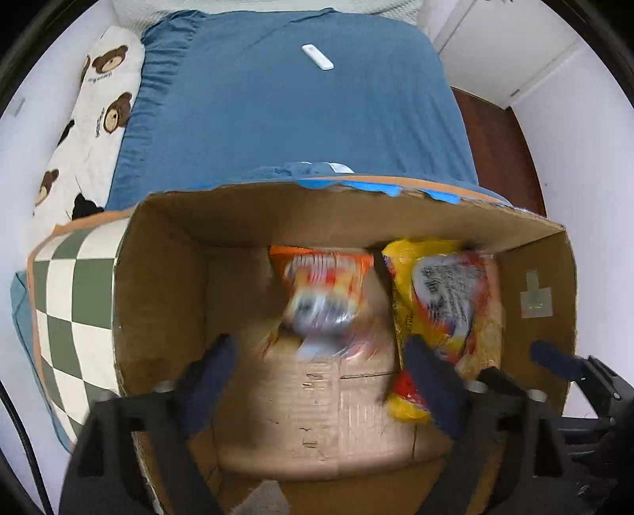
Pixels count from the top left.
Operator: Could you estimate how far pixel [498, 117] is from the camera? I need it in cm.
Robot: 122.2 centimetres
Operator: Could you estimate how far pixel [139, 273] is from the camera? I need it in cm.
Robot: 10.8 centimetres
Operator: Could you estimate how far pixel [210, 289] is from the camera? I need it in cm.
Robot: 19.4 centimetres
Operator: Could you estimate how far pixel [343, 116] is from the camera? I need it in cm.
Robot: 59.0 centimetres
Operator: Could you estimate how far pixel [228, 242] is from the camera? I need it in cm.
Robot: 18.5 centimetres
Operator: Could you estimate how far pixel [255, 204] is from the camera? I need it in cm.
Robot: 12.4 centimetres
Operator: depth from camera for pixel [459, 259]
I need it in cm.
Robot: 20.4 centimetres
